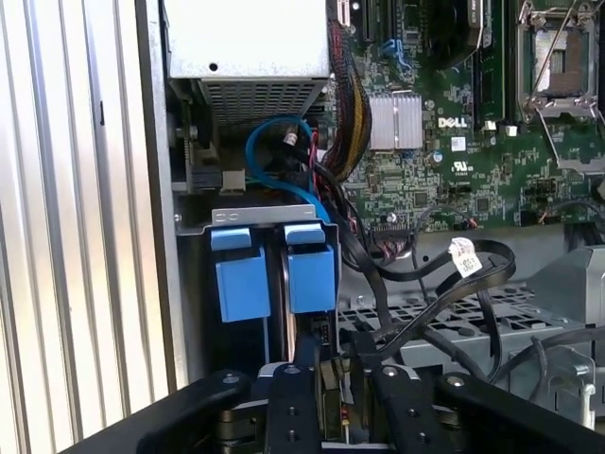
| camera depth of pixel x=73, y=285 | 30 cm. |
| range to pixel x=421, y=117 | 29 cm. |
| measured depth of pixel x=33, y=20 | 28 cm. |
